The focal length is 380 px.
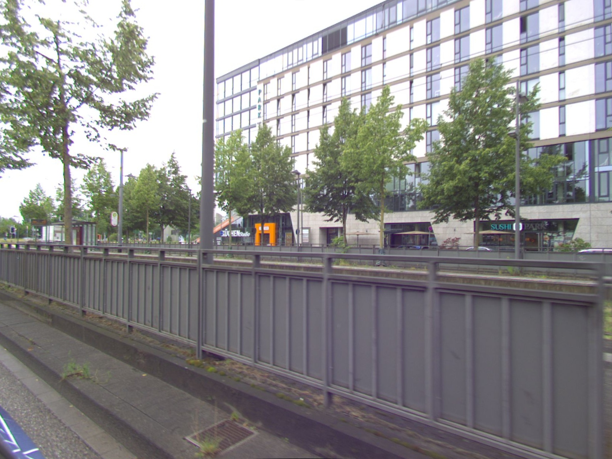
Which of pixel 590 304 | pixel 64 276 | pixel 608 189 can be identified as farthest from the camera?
pixel 608 189

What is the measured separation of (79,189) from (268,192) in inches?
922

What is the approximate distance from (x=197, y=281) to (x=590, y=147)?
111 feet

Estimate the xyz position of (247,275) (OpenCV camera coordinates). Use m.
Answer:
(-2.36, 1.79, 15.27)

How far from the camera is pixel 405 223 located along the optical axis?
137ft

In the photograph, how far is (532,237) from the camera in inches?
1546

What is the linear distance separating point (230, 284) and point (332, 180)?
19445 millimetres

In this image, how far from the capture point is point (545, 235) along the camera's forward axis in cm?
3341

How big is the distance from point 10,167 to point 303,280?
11913mm

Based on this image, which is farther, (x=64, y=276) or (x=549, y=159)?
(x=549, y=159)

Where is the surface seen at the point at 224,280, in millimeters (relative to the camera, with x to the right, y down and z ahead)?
(-2694, 1658, 12598)

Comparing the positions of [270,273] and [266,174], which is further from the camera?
[266,174]

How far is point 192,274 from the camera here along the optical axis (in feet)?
50.1

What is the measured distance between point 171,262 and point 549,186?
23.5 metres

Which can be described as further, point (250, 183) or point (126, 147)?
point (250, 183)

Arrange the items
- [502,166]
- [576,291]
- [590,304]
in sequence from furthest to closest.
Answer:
[502,166] → [576,291] → [590,304]

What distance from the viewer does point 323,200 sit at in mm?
31435

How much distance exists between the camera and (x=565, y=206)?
32345mm

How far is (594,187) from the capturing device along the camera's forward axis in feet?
103

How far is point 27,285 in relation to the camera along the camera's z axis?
22.3 ft

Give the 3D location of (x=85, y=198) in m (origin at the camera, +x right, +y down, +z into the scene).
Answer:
(-20.54, -2.78, 35.24)

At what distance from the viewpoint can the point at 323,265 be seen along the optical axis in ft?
50.4

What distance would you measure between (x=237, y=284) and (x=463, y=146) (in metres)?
19.4
